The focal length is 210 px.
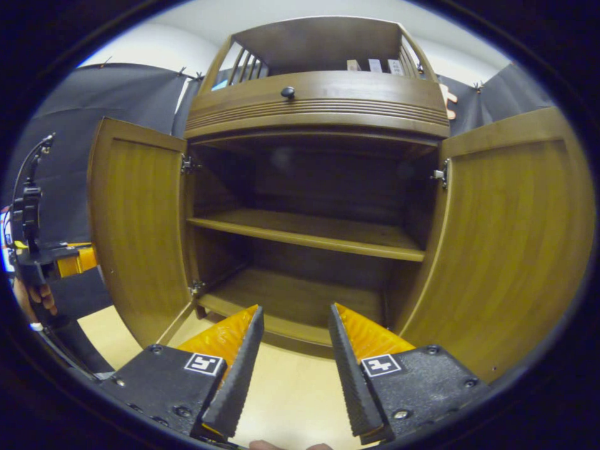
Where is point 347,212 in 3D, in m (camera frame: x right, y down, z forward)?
(0.138, -0.043, 0.573)

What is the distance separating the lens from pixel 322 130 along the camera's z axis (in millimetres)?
296

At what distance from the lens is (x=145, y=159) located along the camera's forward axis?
27.2 centimetres

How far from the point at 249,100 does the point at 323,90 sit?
147mm

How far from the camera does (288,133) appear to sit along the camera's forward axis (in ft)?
1.025

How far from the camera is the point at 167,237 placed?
1.207 ft

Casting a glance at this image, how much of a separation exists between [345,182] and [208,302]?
56.2 centimetres

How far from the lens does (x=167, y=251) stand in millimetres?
369

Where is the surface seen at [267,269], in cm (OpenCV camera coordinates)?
(-12.5, 19.7, 75.3)

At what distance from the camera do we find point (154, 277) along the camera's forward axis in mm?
331

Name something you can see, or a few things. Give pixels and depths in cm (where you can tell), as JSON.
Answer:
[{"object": "shoe cabinet", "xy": [318, 103], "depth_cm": 27.6}, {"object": "table", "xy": [296, 400]}]

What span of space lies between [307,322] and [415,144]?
0.545 metres

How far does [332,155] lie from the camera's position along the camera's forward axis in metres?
0.545

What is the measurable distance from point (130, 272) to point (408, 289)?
55.0cm

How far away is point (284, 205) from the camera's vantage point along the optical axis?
24.74 inches

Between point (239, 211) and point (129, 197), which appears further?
point (239, 211)

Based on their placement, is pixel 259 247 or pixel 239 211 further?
pixel 259 247

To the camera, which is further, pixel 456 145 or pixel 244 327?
pixel 456 145
